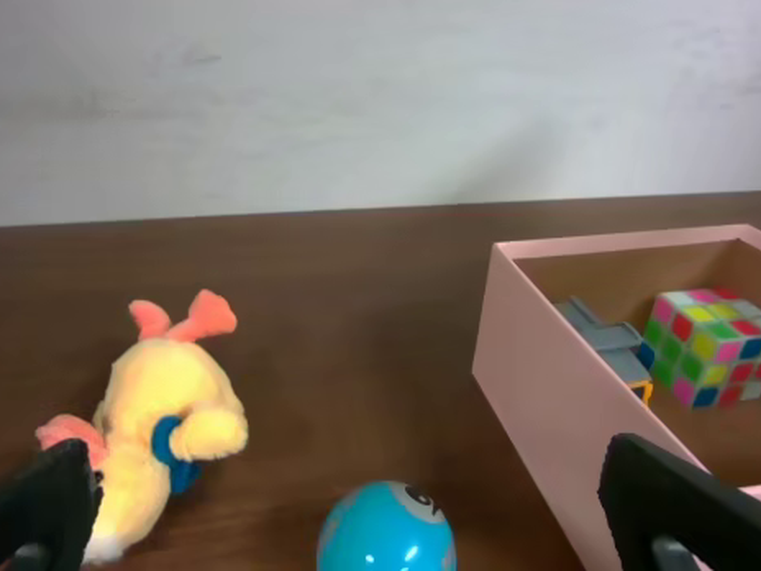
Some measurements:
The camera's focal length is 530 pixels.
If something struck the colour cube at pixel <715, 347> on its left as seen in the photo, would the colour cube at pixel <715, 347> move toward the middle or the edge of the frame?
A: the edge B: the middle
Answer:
A
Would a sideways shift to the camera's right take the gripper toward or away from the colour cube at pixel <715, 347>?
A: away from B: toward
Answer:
B
